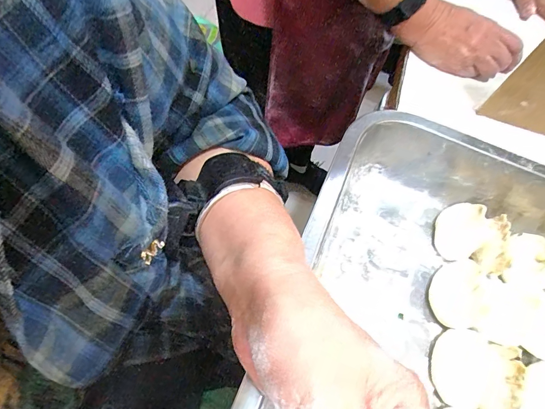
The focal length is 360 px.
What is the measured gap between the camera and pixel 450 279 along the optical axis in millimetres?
305

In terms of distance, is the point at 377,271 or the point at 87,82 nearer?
the point at 87,82

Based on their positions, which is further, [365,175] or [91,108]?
[365,175]

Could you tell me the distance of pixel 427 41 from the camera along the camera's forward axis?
1.498 ft

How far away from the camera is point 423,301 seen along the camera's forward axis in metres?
0.302

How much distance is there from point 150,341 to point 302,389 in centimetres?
19.5

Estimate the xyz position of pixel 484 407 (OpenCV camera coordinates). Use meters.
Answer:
(0.147, 0.140, 0.251)

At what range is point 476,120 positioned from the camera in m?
0.452

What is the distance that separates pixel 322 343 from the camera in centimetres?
14.8

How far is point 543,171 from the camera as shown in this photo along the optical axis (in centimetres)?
29.7

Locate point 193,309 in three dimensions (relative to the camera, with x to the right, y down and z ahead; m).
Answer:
(-0.070, 0.094, 0.325)

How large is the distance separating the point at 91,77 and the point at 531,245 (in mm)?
357

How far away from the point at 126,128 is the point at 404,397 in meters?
0.176

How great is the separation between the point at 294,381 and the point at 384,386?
0.125 ft

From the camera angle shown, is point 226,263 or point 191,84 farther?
point 191,84

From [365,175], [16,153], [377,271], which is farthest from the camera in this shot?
[365,175]

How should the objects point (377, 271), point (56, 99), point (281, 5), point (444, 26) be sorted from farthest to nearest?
point (281, 5) > point (444, 26) > point (377, 271) > point (56, 99)

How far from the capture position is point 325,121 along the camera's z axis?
2.631ft

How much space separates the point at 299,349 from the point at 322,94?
65.4 cm

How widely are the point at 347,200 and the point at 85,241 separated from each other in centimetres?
22.9

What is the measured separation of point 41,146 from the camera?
0.136 metres

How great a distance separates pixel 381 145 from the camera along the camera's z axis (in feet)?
1.070

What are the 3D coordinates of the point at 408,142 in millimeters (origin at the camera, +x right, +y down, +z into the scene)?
(118, -54, 318)
